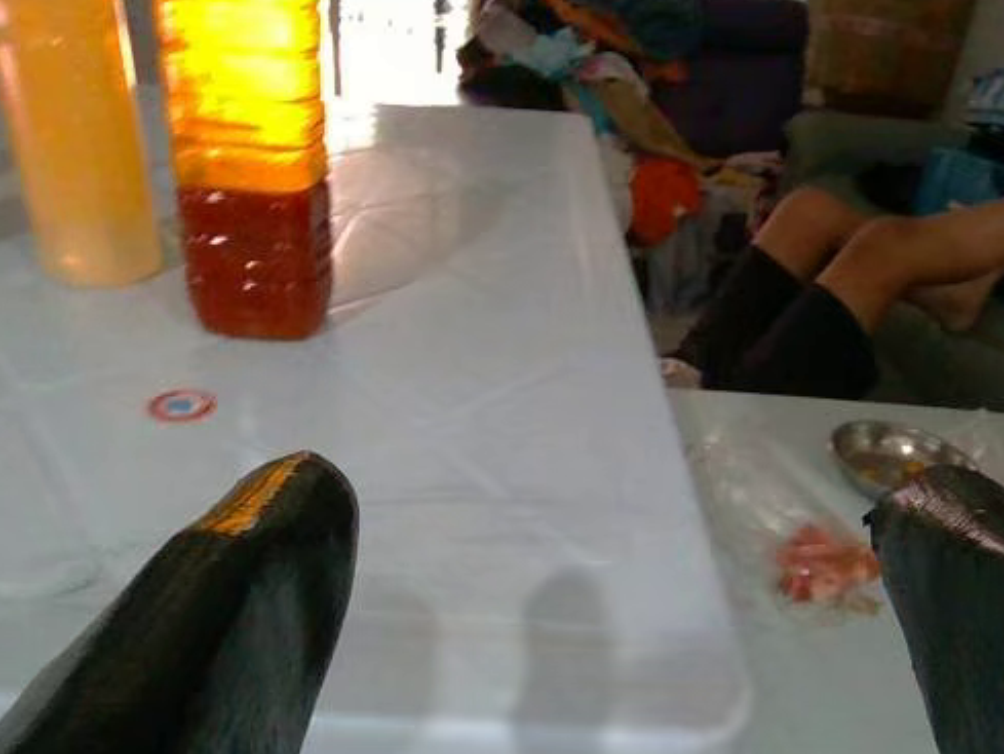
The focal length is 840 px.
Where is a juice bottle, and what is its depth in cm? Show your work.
Location: (239, 29)
Edge pixels: (174, 155), (324, 150)
Size in the image = sqrt((324 - 174)^2 + (155 - 150)^2) = 150 px
Actual size: about 5.3 cm
Distance from the camera = focal length * actual size / size in the image = 840 * 5.3 / 150 = 29.7 cm
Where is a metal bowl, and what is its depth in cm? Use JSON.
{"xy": [881, 457], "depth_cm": 82.4}
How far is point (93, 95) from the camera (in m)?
0.34
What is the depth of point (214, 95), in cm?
29.1
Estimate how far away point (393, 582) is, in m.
0.22
